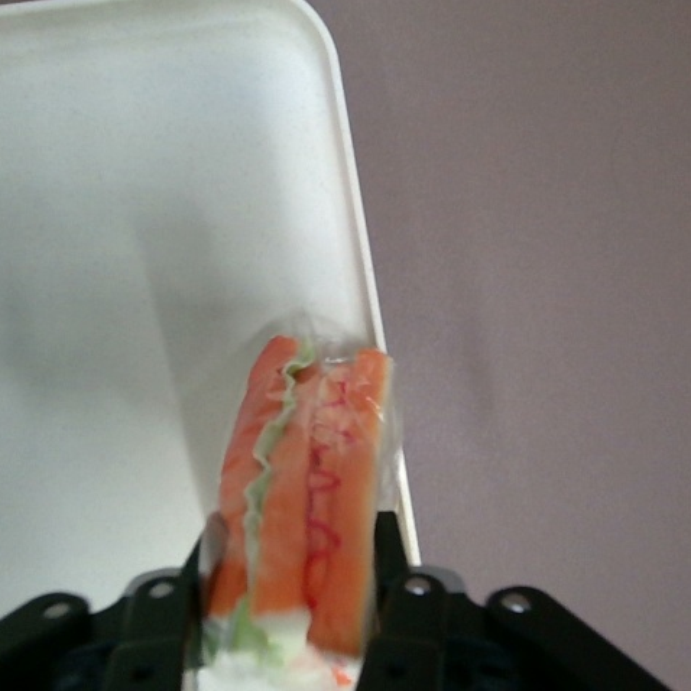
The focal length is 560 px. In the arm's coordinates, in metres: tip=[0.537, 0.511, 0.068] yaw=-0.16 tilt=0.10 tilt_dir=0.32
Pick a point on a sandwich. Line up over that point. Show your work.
Sandwich: at (304, 482)
Spot straight below the gripper: (308, 536)
Offset right in the picture ≈ -0.002 m
Offset up in the picture ≈ 0.022 m
Picture right, in the arm's axes = (cos(yaw), sin(yaw)) = (cos(-0.16), sin(-0.16)) = (0.987, -0.159)
Picture up, in the arm's axes = (-sin(yaw), cos(yaw)) = (0.159, 0.987)
Move = offset right × picture right + offset up × picture up = -0.002 × (0.987, -0.159) + 0.022 × (0.159, 0.987) = (0.002, 0.022) m
Goal = tip + move = (0.537, 0.511) + (0.002, 0.022) = (0.539, 0.533) m
Distance to move = √(0.002² + 0.022²) = 0.022 m
Lined up already (within 0.02 m)? 0.022 ≥ 0.02, so no
